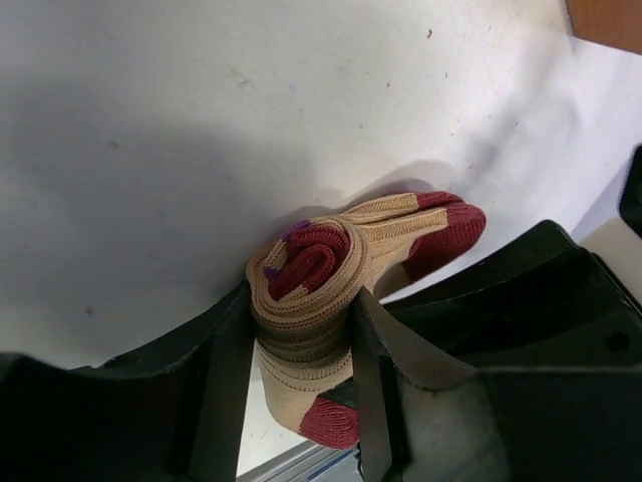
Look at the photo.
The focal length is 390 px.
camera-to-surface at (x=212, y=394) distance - 80 mm
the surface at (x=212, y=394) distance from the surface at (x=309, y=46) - 92 mm
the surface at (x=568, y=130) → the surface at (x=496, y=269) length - 201 mm
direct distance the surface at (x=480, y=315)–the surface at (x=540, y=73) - 141 mm
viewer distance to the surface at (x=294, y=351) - 135 mm
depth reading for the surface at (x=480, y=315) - 179 mm
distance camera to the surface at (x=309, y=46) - 109 mm
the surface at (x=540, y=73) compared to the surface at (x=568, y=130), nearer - the surface at (x=540, y=73)
